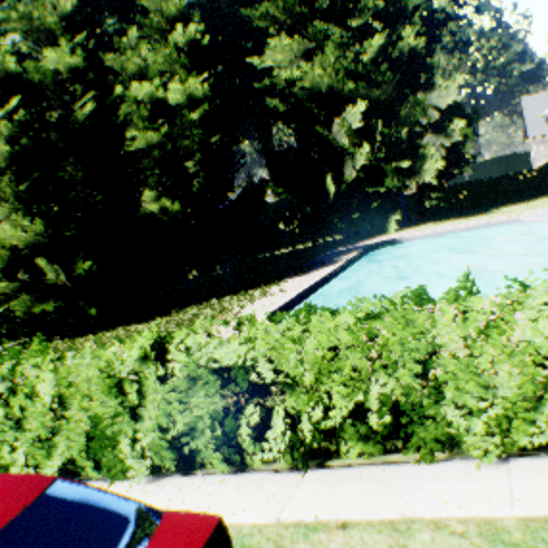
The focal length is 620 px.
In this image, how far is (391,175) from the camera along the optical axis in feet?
119

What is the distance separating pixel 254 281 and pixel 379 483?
21285 millimetres

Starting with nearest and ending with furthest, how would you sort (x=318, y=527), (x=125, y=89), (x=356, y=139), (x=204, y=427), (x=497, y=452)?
(x=318, y=527) < (x=497, y=452) < (x=204, y=427) < (x=125, y=89) < (x=356, y=139)

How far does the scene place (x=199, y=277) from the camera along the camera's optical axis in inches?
1402

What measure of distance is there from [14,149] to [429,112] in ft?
80.8

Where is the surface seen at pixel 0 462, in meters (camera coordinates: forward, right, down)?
(8.59, -3.77, 2.64)

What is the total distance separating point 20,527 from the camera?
3.73 metres

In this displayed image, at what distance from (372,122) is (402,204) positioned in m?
5.92

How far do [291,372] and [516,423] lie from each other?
95.5 inches

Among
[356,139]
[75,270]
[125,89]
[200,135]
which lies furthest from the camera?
[356,139]

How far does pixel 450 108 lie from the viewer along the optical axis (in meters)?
38.5

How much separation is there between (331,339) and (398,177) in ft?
104

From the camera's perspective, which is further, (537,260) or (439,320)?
(537,260)

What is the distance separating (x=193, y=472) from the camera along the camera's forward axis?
7.64m

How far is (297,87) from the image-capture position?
39.0 metres

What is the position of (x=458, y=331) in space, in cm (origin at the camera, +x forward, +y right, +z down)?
(605, 186, 59)

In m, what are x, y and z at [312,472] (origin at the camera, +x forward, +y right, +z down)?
(6.89, 0.46, 2.28)

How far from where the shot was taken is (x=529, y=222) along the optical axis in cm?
3082

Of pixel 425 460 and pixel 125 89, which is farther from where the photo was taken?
pixel 125 89

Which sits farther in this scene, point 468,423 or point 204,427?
point 204,427

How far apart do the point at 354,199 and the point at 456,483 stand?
32.3m

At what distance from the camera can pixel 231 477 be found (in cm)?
722

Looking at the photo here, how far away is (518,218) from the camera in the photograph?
3202 cm
